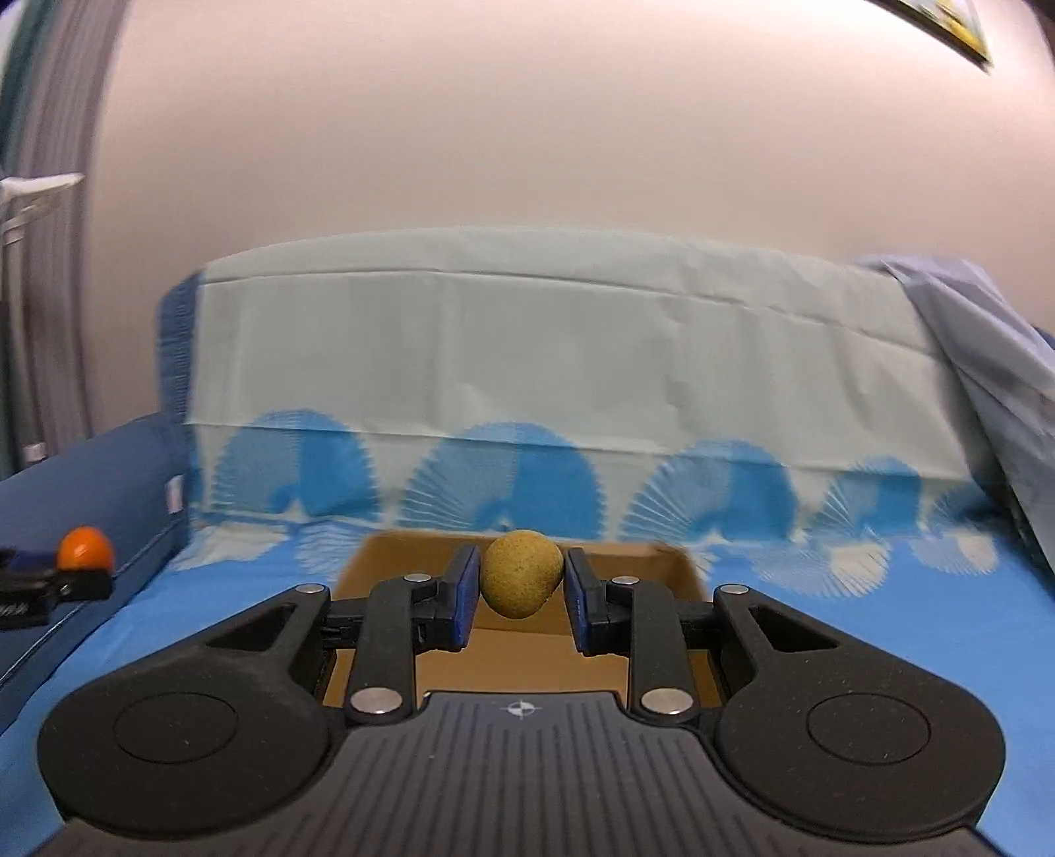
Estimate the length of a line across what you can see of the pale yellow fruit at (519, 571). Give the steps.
Real size ≈ 2.6 cm
Endpoints: (491, 608), (546, 537)
Apparent size = √((546 - 491)² + (608 - 537)²) = 90 px
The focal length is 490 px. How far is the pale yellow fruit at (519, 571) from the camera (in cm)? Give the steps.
Depth = focal length · real size / apparent size = 490 · 2.6 / 90 = 14.2 cm
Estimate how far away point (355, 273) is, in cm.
62.5
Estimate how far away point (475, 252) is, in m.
0.63
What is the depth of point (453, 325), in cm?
63.3
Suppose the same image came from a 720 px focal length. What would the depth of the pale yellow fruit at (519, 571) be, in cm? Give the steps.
Depth = focal length · real size / apparent size = 720 · 2.6 / 90 = 20.8 cm
